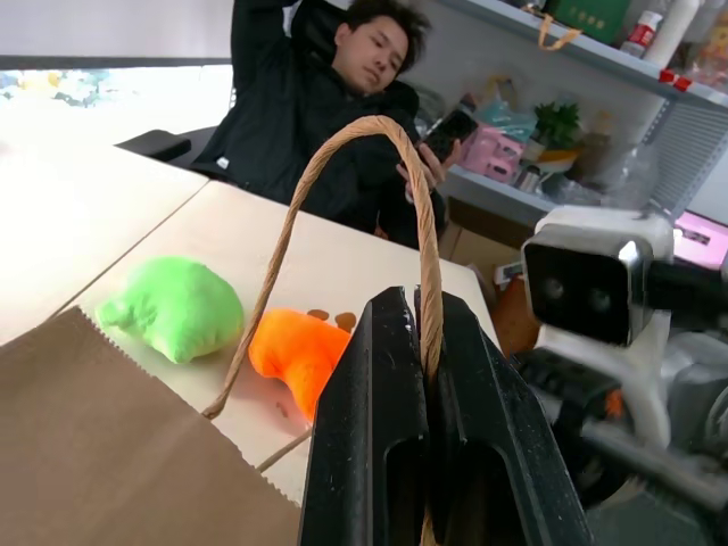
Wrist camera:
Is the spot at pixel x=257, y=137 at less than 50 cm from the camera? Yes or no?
No.
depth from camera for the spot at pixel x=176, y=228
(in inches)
19.4 in, roughly.
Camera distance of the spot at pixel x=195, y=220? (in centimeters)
52.1 cm or so.
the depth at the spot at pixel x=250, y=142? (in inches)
Around 36.3 in.
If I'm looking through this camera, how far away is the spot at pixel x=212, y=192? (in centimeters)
Close to 59.6 cm.
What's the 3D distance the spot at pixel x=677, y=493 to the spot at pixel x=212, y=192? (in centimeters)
Best guess: 57.9 cm.
